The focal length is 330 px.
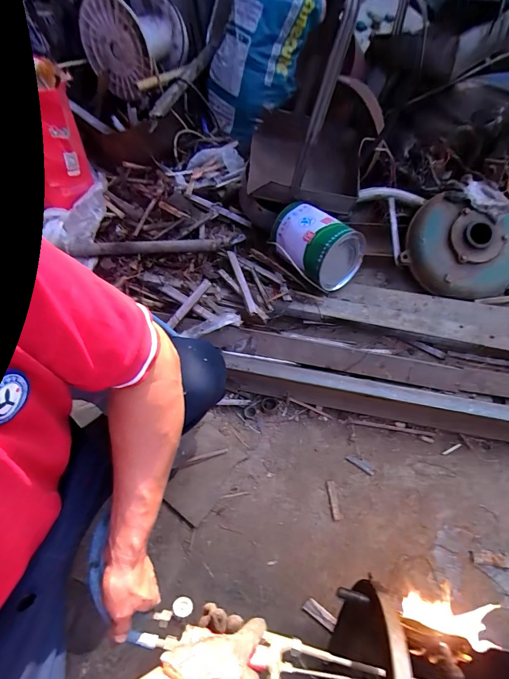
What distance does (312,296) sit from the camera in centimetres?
93.9

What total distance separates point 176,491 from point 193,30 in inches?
55.60

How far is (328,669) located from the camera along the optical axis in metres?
0.42

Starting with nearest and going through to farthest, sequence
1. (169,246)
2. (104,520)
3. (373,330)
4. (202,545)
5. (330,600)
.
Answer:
(104,520) → (330,600) → (202,545) → (373,330) → (169,246)

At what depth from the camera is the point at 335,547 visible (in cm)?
68.4

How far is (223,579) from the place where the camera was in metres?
0.67

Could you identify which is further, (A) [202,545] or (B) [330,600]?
(A) [202,545]

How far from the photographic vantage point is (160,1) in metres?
1.23

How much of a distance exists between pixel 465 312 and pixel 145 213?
101.1 cm

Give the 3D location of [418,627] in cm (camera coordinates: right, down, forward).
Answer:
(27.7, 48.7, 49.9)

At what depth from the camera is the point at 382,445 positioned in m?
0.79

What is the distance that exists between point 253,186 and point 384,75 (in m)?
0.65

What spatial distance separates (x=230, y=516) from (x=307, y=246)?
2.312ft

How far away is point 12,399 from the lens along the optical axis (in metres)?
0.27

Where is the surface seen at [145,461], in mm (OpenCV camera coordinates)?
(-131, 151, 395)

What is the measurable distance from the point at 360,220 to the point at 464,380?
2.000ft

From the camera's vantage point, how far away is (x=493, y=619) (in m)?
0.59

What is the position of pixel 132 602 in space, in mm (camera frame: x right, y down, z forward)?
(-151, 329, 387)

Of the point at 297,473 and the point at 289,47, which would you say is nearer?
the point at 297,473

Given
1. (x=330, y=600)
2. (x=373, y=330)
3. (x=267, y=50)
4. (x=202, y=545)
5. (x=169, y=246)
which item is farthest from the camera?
(x=267, y=50)

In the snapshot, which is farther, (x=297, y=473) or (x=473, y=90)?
(x=473, y=90)

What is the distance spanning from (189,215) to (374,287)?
2.018 ft

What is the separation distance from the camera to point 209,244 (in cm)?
104.7
